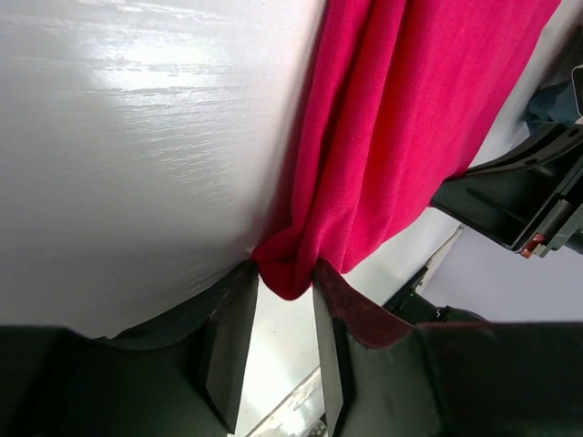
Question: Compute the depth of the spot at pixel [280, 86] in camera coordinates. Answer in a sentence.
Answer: In this image, the depth of the spot at pixel [280, 86] is roughly 9.9 centimeters.

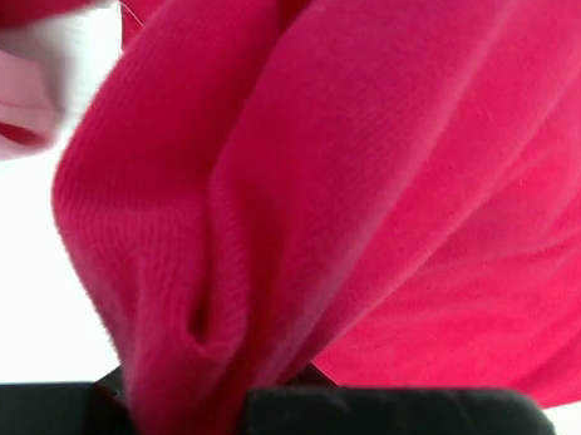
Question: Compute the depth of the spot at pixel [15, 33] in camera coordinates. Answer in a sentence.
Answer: In this image, the depth of the spot at pixel [15, 33] is roughly 18.3 centimeters.

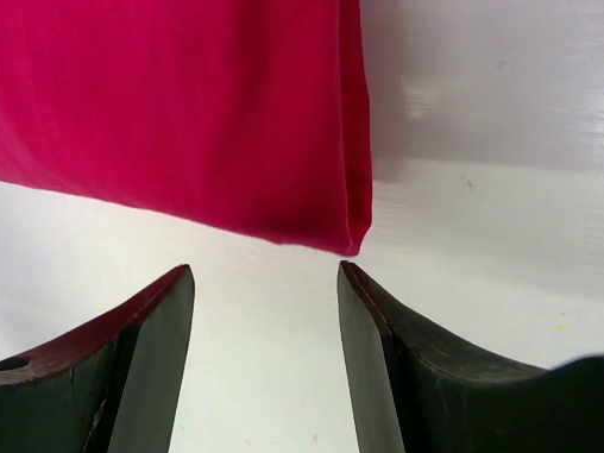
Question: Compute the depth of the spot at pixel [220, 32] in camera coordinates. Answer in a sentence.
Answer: In this image, the depth of the spot at pixel [220, 32] is roughly 15.3 centimeters.

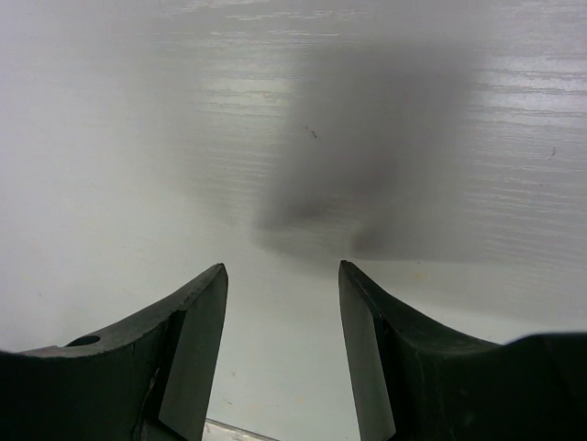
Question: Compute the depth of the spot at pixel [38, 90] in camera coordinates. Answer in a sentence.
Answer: In this image, the depth of the spot at pixel [38, 90] is roughly 14.7 centimeters.

